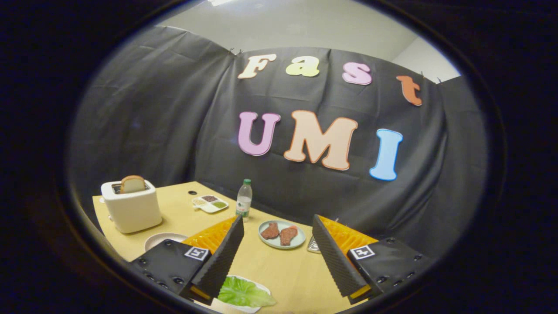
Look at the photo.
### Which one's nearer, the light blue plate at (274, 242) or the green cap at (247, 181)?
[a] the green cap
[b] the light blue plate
[b]

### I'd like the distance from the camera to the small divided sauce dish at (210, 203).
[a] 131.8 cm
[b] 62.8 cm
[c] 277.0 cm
[b]

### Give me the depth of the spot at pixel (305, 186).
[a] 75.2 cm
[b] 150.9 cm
[a]

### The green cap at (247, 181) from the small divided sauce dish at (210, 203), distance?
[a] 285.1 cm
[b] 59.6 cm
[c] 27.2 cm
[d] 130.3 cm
[c]

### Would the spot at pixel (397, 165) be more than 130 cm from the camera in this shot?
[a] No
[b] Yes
[a]

